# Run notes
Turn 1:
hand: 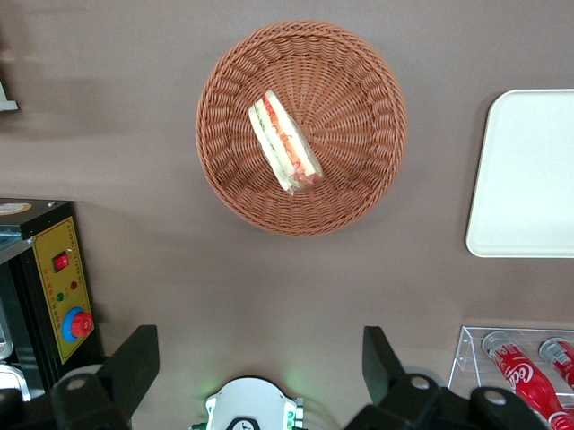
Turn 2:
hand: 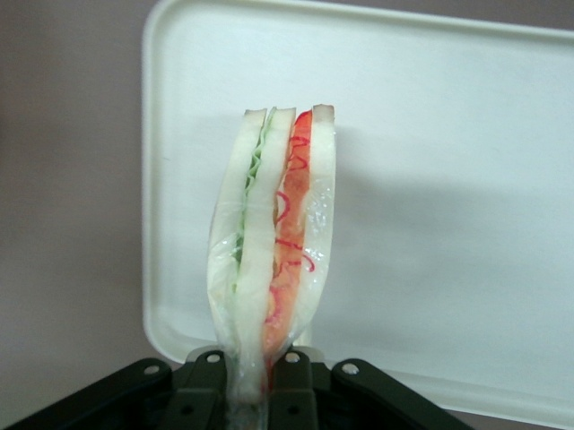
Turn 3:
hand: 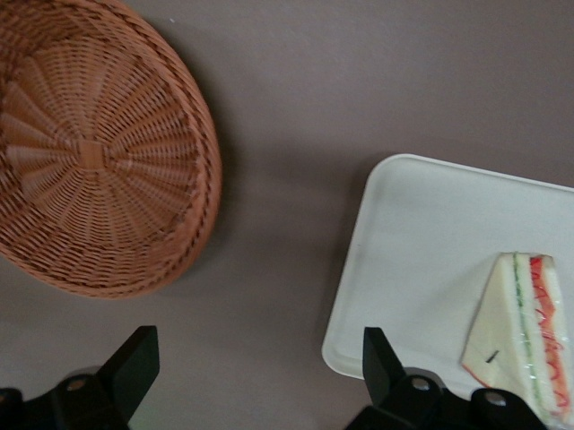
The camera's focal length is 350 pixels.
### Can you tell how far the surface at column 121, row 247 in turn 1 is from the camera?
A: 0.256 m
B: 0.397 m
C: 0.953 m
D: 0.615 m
D

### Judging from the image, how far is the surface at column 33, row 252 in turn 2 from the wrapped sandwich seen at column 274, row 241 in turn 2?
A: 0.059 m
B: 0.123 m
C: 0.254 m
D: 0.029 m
C

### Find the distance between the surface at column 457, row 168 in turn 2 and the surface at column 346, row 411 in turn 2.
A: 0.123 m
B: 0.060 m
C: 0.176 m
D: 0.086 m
C

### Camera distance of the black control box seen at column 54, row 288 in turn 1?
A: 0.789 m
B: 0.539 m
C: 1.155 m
B

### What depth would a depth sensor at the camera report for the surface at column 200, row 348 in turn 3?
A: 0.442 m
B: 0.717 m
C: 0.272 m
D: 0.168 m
A

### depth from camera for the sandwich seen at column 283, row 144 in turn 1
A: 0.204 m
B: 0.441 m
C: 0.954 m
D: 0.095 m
B

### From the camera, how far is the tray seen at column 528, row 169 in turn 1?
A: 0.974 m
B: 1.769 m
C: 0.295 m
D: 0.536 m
D

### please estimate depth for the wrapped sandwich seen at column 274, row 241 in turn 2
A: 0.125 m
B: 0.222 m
A

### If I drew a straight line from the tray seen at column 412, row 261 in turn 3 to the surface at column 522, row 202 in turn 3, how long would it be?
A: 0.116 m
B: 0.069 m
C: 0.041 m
A

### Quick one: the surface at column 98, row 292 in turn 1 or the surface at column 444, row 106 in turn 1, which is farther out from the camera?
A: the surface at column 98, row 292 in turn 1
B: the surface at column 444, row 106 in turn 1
A

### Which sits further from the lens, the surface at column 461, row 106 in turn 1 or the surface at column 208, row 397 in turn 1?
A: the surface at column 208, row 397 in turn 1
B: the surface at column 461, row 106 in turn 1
A

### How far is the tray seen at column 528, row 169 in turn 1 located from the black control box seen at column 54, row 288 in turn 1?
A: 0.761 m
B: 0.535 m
A

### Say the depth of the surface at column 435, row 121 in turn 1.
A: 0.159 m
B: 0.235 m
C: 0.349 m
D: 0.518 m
D

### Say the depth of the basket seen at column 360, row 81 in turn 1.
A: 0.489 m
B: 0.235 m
A

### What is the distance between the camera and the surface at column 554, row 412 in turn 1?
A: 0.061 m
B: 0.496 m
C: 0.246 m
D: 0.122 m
B

